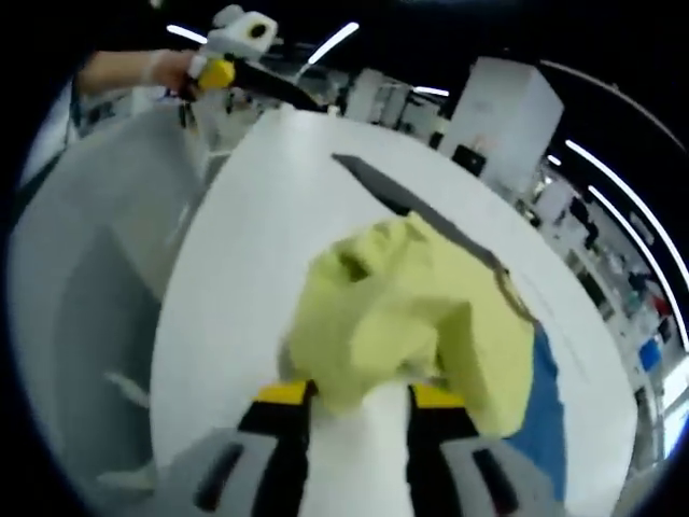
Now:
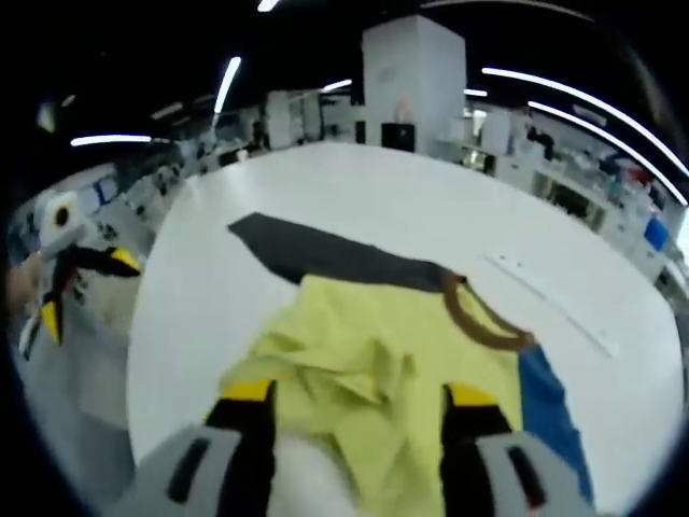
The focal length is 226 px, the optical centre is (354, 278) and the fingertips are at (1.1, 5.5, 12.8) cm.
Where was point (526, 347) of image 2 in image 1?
[539, 329]
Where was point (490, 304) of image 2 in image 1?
[519, 294]
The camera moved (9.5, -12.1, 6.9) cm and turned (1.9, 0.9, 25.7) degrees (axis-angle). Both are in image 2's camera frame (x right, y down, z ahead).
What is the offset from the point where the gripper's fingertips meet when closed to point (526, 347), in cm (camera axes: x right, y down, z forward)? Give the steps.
Same point in image 1: (539, 329)
Lens distortion: too large to triangulate
Depth by eye ≈ 19.0 cm
Right of the camera ≈ 19.3 cm
Down from the camera ≈ 7.8 cm
Offset = (right, down, depth) - fingertips = (19.3, 7.8, 19.0) - (1.1, 5.5, 12.8) = (18.2, 2.3, 6.2) cm
Between the fingers? no
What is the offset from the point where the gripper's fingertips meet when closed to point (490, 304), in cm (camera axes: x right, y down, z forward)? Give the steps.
Same point in image 1: (519, 294)
Lens distortion: too large to triangulate
Depth by eye ≈ 25.7 cm
Right of the camera ≈ 17.8 cm
Down from the camera ≈ 3.4 cm
Offset = (right, down, depth) - fingertips = (17.8, 3.4, 25.7) - (1.1, 5.5, 12.8) = (16.7, -2.1, 12.9) cm
Between the fingers? no
